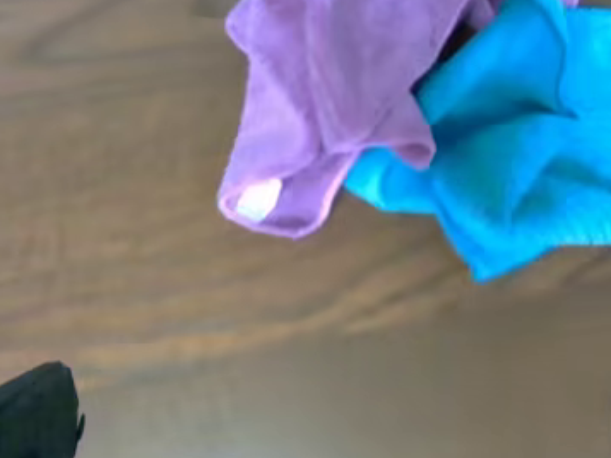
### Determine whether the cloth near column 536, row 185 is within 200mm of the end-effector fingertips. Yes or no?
No

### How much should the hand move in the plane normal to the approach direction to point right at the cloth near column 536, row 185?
Right 108mm, down 45mm

